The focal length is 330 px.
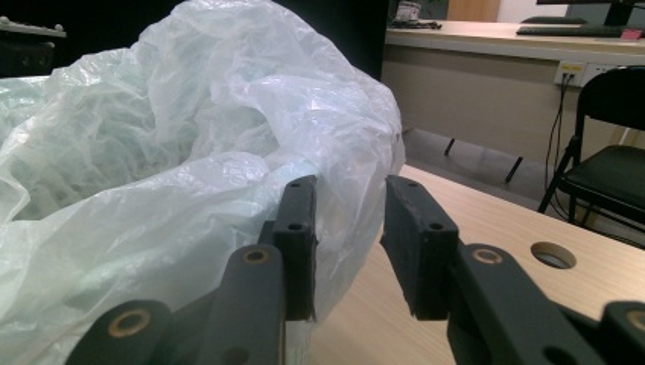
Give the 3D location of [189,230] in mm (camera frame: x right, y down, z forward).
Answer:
(-37, 13, 93)

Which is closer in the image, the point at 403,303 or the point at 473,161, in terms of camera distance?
the point at 403,303

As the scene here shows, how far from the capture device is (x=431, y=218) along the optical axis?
7.9 cm

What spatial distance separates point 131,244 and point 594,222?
168.4cm

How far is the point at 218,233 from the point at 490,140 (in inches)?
63.53

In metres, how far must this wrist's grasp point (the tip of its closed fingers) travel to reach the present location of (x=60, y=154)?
0.20

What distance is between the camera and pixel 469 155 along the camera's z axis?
6.210 feet

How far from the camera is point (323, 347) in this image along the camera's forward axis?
1.077 feet

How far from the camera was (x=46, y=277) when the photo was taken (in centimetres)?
8.6

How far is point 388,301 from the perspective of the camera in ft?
1.22

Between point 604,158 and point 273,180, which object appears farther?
point 604,158

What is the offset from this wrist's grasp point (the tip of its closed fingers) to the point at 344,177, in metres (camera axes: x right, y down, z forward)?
(0.000, -0.011, 0.018)

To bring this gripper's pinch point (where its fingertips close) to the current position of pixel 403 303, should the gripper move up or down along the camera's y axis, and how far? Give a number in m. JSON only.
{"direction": "down", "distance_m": 0.126}

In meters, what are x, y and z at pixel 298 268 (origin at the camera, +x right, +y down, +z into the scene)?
(-0.005, 0.020, 0.076)

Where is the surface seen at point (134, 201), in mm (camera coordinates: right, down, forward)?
(-54, 5, 95)

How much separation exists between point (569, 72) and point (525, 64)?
0.482ft

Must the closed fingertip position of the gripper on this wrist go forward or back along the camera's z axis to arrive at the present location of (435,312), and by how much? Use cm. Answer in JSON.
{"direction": "back", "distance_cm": 3.2}

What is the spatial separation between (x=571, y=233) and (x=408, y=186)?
476 mm

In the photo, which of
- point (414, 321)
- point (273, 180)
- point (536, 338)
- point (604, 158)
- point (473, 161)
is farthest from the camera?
point (473, 161)

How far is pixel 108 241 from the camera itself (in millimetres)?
90

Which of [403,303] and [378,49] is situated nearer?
[403,303]

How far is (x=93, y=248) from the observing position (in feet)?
0.29

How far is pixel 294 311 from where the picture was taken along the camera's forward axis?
0.258 ft

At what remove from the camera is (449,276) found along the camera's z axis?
0.247 feet

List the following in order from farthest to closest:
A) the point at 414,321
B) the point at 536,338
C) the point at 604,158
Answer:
1. the point at 604,158
2. the point at 414,321
3. the point at 536,338

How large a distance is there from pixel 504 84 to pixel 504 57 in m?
0.11

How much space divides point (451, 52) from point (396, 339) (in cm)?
139.0
